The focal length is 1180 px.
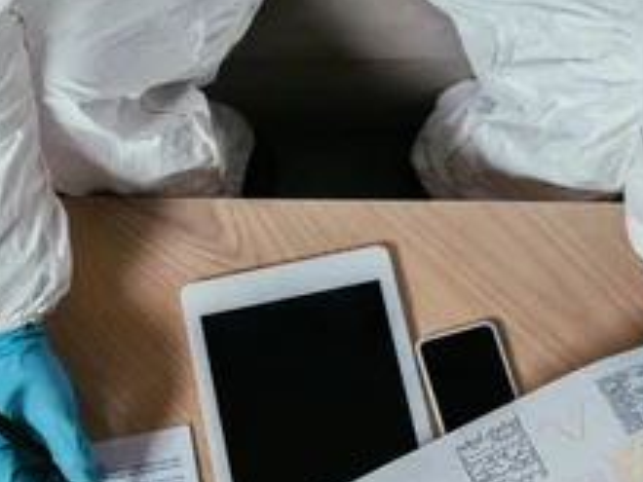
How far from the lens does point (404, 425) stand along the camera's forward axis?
80cm

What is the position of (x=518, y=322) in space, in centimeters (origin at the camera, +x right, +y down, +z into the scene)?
(14, 6, 82)

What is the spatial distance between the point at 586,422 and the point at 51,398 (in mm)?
353

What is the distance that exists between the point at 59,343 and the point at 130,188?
0.18 meters

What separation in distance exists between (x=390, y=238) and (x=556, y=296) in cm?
12

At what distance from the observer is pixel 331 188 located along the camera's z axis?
1265mm

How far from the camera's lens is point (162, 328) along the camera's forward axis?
2.69ft

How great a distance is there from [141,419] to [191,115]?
275mm

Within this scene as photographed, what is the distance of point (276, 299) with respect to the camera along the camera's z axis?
826mm

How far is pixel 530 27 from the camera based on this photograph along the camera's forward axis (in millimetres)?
963

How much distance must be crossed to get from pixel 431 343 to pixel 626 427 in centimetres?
14

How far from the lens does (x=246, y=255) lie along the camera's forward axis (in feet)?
2.75

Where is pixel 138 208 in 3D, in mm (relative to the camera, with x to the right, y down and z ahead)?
(-130, -23, 841)

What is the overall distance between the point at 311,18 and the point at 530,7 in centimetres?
20

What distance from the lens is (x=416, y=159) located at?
1148 mm

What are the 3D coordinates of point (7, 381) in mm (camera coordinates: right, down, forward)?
(-206, 92, 775)

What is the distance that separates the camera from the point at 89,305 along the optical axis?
2.73 ft

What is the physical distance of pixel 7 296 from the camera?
2.52 feet
